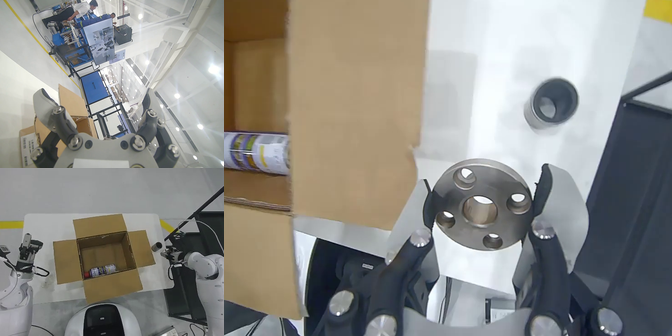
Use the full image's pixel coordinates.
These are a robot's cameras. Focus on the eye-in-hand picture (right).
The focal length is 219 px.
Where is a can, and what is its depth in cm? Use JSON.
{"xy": [250, 150], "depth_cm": 29.6}
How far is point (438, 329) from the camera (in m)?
0.058
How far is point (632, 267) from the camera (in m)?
0.524
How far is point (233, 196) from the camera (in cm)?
21.8
